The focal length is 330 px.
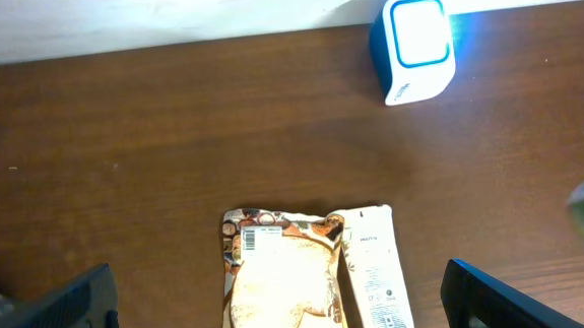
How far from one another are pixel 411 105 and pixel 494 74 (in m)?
0.150

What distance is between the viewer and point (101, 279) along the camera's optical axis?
0.283 feet

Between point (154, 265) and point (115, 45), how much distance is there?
0.309 metres

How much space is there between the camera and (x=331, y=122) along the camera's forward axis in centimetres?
46.5

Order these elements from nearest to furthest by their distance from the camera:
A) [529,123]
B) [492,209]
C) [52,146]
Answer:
[52,146]
[492,209]
[529,123]

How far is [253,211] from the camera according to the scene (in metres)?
0.405

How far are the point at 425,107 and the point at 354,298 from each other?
11.32 inches

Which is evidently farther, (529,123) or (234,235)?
(529,123)

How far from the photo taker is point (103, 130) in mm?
430

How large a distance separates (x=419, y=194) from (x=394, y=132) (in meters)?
0.092

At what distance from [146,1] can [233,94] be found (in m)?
0.154

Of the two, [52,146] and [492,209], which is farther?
[492,209]

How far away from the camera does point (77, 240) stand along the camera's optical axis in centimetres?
39.0

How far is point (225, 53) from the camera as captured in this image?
1.567 ft

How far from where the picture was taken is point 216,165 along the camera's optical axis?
0.432 meters

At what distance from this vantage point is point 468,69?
51.1 centimetres

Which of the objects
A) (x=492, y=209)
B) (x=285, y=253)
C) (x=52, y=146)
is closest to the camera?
(x=285, y=253)

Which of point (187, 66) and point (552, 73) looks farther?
point (552, 73)

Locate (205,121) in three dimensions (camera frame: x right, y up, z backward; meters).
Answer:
(-0.118, 0.058, -0.447)

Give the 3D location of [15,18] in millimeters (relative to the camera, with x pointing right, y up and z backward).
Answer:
(-330, 174, -380)

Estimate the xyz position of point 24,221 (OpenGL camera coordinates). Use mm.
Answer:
(-327, -71, -389)

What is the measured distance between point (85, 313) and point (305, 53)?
0.463 meters

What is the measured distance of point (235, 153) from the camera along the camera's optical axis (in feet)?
1.441
